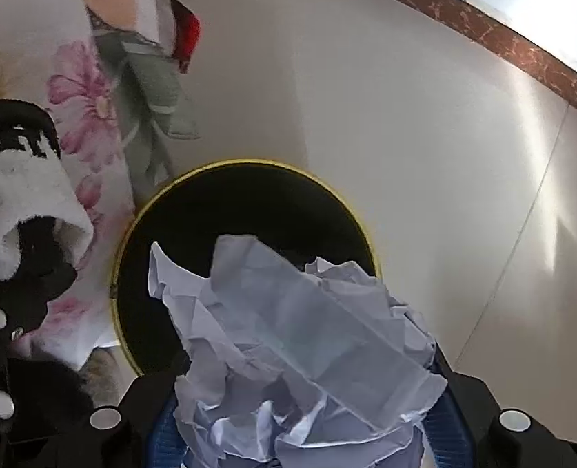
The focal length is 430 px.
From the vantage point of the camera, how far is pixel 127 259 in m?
0.407

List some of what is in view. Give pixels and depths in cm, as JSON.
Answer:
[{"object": "bin", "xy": [250, 162], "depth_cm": 41.9}, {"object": "sock", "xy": [2, 197], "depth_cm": 11.1}]

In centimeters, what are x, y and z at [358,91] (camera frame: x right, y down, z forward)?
(12.5, -26.1, 74.0)

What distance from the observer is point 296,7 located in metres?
0.798

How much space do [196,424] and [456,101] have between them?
0.786 metres

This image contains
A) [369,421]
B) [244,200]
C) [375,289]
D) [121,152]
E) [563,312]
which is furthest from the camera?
[563,312]

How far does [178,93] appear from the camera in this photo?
0.410m

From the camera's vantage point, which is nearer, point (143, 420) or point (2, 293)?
point (143, 420)

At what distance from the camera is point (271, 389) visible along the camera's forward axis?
0.085 meters

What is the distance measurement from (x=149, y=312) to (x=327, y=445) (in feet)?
1.401

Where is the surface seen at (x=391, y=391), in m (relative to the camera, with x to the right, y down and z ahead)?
(0.021, 0.033, 0.083)

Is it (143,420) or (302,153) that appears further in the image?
(302,153)

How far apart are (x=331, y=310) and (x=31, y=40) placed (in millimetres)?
253

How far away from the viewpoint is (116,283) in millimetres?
392

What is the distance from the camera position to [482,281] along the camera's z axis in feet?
2.125

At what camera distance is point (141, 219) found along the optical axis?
41.0 cm

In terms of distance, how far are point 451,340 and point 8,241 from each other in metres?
0.641

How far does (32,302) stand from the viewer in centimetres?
12.6
